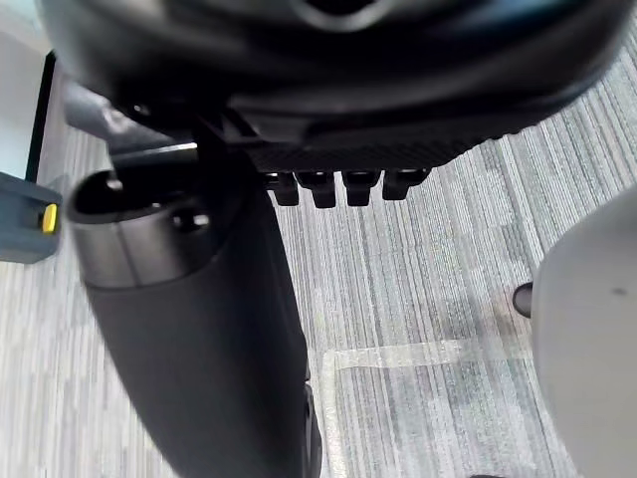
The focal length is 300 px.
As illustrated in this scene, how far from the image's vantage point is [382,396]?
0.567m

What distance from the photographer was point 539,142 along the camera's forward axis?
54.2 centimetres

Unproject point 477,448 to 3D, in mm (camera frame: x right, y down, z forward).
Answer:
(251, 336, 490)

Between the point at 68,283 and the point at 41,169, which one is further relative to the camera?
the point at 41,169

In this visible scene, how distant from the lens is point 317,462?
3.52 inches

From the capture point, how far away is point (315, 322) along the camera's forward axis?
0.662m

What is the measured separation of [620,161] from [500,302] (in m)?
0.303

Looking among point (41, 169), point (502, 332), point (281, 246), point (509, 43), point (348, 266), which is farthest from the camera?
point (41, 169)

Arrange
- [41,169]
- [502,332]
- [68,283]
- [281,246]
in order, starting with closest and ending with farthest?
[281,246], [502,332], [68,283], [41,169]

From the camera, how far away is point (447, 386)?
525 millimetres

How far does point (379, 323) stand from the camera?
1.969 feet

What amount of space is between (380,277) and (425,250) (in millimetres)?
105

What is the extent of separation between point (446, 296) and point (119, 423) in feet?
3.107

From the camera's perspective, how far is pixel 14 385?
3.807ft

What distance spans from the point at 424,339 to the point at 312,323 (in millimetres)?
241

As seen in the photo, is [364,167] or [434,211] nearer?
[364,167]

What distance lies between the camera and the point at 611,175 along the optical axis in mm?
483

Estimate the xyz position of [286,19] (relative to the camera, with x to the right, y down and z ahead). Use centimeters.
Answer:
(-0.5, -2.8, 3.6)

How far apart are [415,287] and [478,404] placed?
21.9cm

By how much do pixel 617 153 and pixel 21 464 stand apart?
1948 millimetres

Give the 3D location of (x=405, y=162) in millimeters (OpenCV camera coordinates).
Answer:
(18, -19, 68)

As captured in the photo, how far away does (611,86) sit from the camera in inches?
20.03

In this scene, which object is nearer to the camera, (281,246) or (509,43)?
(509,43)
